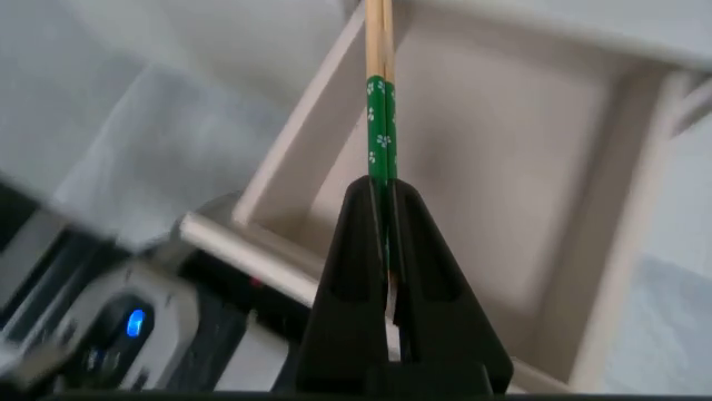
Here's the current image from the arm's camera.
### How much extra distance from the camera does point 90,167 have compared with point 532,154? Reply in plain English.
Relative to the camera, point 90,167 is deeper than point 532,154 by 60.6 cm.

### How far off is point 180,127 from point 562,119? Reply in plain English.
distance from point 562,119 to point 180,127 is roughly 93.5 cm

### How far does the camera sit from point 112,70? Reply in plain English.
From where the picture was taken, point 112,70 is about 101.3 cm away.

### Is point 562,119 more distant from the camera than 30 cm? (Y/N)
Y

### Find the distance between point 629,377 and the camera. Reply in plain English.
Seen from the camera, point 629,377 lies at a depth of 66.4 cm.

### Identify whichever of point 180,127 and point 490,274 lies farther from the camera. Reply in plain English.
From the camera's viewpoint, the farther of point 180,127 and point 490,274 is point 180,127.

